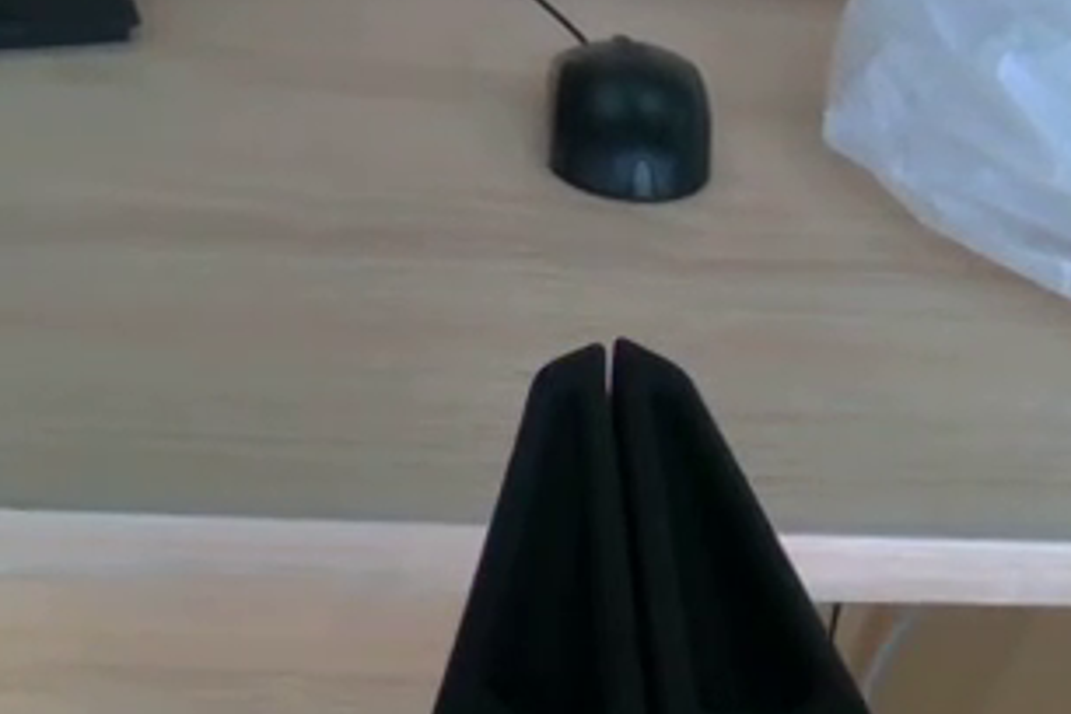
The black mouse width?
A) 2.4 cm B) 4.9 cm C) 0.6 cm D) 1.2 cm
B)

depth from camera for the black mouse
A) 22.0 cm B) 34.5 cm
B)

